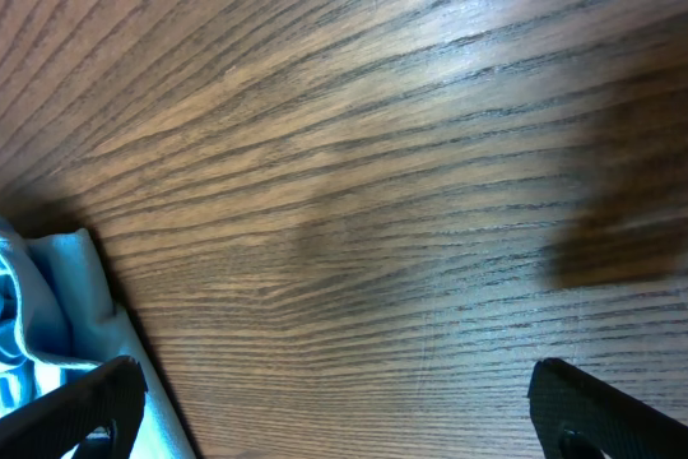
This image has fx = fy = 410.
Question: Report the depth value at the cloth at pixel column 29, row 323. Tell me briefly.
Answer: Close to 0.173 m.

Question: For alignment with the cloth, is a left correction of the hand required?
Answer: yes

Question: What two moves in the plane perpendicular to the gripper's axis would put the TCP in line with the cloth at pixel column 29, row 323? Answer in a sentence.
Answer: It's 0.130 m to the left and 0.037 m down.

